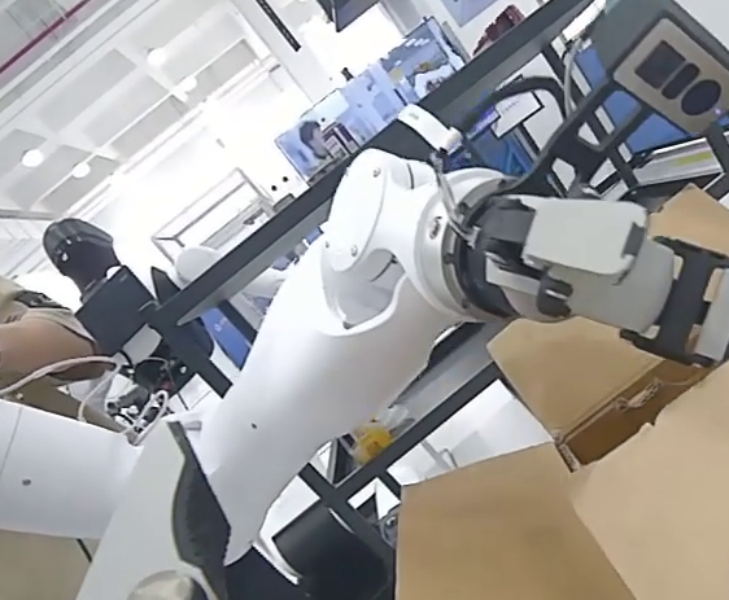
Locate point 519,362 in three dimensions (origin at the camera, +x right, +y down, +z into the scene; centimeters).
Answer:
(12.1, 5.6, 50.3)

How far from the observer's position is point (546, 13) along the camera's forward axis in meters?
0.83

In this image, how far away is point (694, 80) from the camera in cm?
24.8

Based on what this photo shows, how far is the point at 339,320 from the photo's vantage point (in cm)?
40.1

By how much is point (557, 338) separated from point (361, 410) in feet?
0.57

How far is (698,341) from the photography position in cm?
23.9

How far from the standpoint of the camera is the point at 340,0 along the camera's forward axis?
4.01 metres

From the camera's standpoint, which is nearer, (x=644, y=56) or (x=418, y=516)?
(x=644, y=56)

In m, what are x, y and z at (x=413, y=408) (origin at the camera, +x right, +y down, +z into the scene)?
(0.068, 0.178, 0.976)

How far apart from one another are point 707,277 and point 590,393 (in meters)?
0.23

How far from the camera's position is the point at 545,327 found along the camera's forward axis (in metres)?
0.51

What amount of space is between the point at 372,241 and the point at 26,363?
0.74 metres

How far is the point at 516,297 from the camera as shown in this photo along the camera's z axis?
261 mm

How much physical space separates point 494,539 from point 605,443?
143 mm

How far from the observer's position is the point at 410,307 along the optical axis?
0.36 meters

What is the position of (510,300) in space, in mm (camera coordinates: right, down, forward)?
(60, 3, 266)

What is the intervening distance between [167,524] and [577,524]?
29.3 cm

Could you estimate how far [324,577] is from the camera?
1.45m

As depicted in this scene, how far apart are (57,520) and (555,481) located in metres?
0.38
